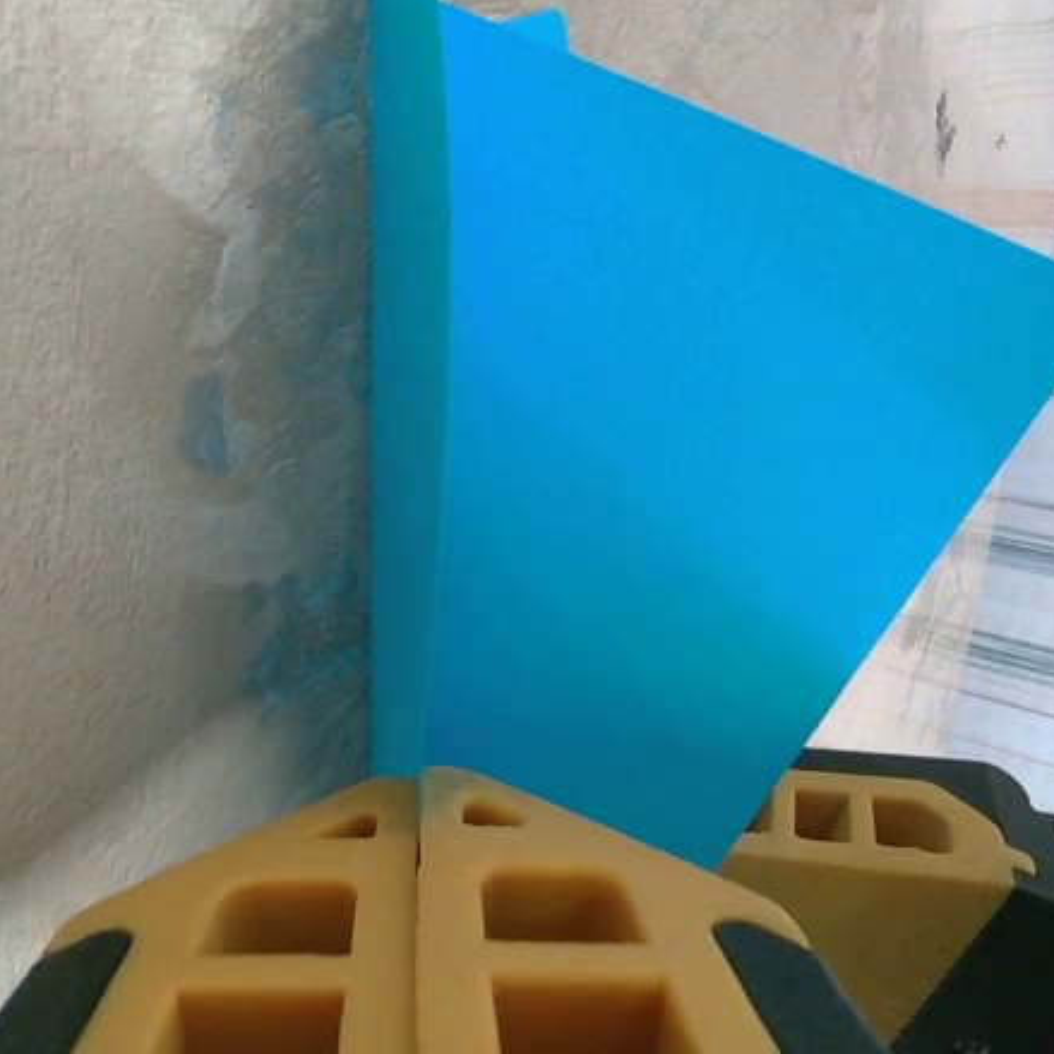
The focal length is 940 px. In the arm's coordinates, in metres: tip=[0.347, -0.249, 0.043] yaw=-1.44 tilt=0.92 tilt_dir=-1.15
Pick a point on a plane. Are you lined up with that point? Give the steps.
Plane: at (683, 502)
Spot straight below the gripper: (240, 734)
Offset right in the image ≈ 0.035 m
Offset up in the image ≈ 0.027 m
Image right, in the arm's axes = (cos(yaw), sin(yaw)) = (cos(-1.44), sin(-1.44)) = (0.130, -0.991)
Image up, in the arm's axes = (-sin(yaw), cos(yaw)) = (0.991, 0.130)
Move = offset right · image right + offset up · image up = 0.035 · (0.130, -0.991) + 0.027 · (0.991, 0.130) = (0.031, -0.031) m
New position = tip + move = (0.347, -0.249) + (0.031, -0.031) = (0.378, -0.280) m
Length of the move = √(0.031² + (-0.031)²) = 0.044 m
Lined up (within 0.02 m)? 0.044 ≥ 0.02, so no
